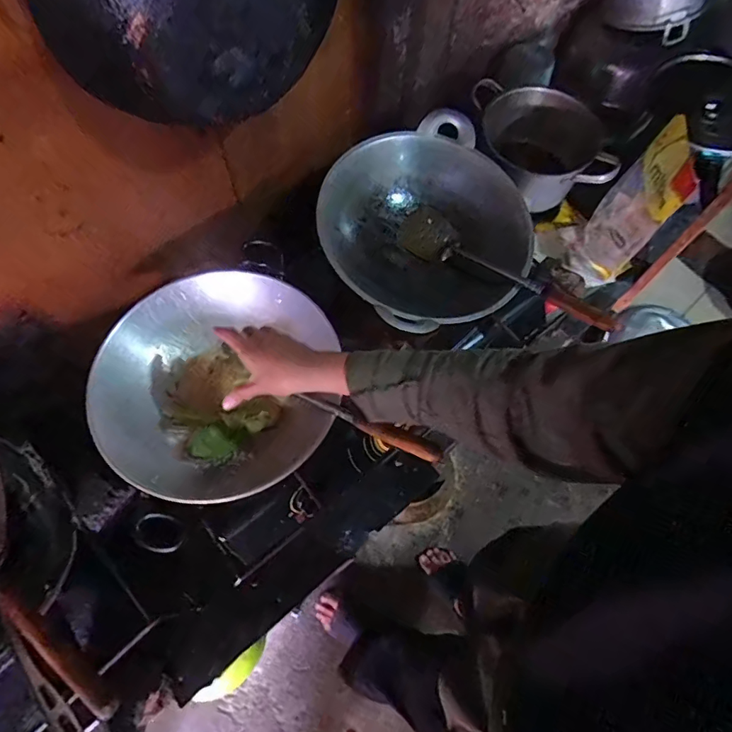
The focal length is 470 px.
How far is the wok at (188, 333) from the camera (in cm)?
69.1
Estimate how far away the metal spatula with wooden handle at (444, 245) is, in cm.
76.8
